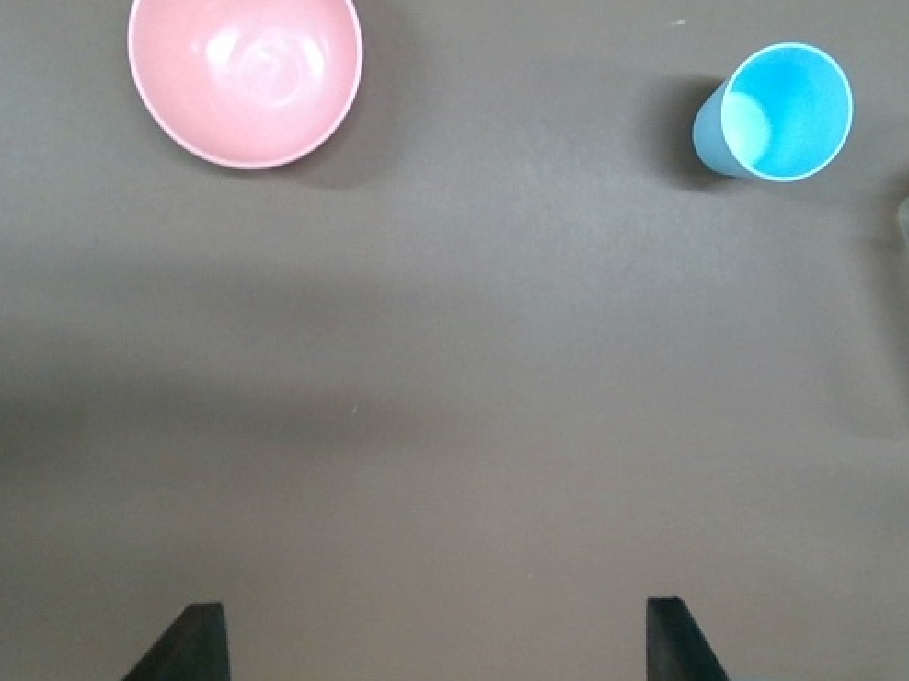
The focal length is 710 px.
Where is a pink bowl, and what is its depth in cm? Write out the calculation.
Pixel: (243, 37)
Edge pixels: (129, 46), (361, 46)
Size in pixels = 361 − 129 = 232 px
Physical size ≈ 13.2 cm
Distance from the camera = focal length × physical size / size in pixels = 710 × 13.2 / 232 = 40.4 cm
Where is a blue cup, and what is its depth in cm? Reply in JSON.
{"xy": [773, 124], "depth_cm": 47.3}
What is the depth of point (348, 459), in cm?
50.3
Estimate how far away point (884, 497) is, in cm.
52.6
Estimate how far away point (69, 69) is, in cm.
45.5
